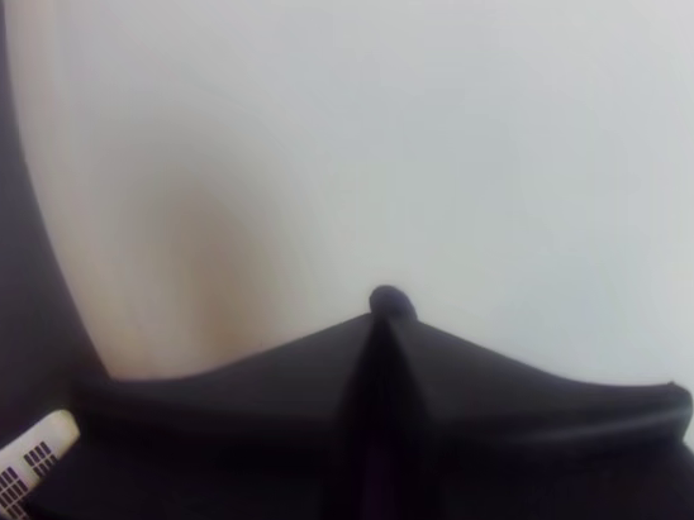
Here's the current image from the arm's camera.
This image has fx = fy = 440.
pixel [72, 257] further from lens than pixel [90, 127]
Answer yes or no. yes
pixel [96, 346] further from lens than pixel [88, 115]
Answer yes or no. yes
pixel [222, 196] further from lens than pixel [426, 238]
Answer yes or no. yes
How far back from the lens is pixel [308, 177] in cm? 52.8cm
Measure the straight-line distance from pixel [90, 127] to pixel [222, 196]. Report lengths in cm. 46.0cm
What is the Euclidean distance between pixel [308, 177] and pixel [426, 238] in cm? 16.5cm
